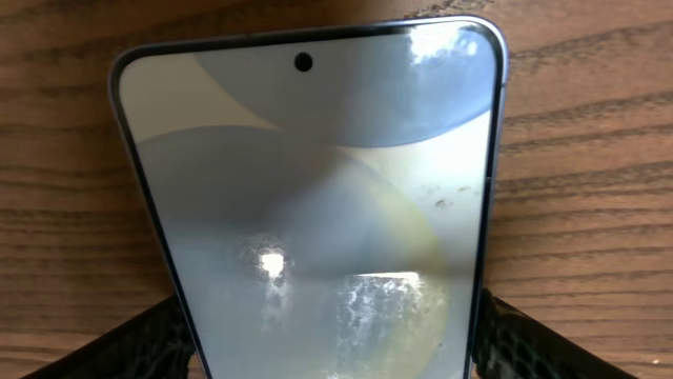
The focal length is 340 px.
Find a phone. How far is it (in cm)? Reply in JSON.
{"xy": [327, 211], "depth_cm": 7.8}
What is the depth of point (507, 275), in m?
0.09
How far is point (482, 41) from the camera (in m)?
0.07
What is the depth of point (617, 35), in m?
0.07
